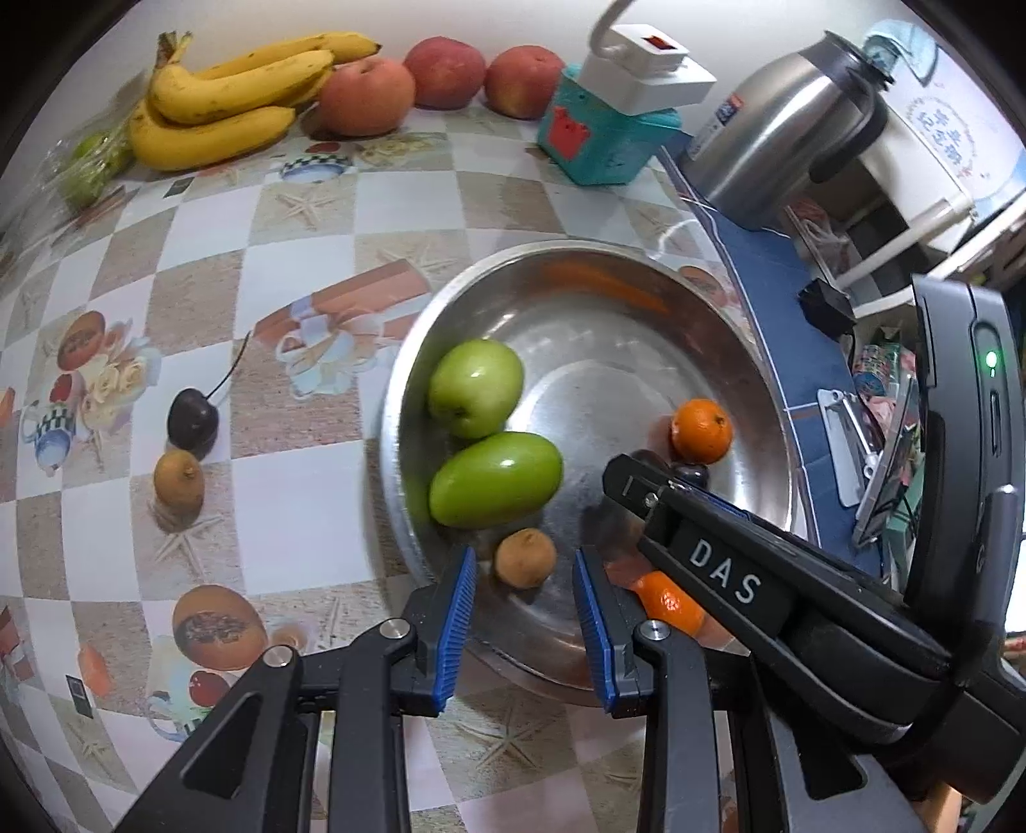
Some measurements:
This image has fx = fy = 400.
(1) Suppose the orange at pixel [699, 426] is pushed on its right side, camera view. Does it slide toward the brown kiwi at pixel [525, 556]?
Solution: yes
(2) Picture a shutter sliding down over the image from the top. Which gets covered first: the brown kiwi or the orange at pixel [699, 426]?
Solution: the orange
(3) To set a cup down right next to the orange at pixel [699, 426], which side of the image should it go on, right or left?
Solution: right
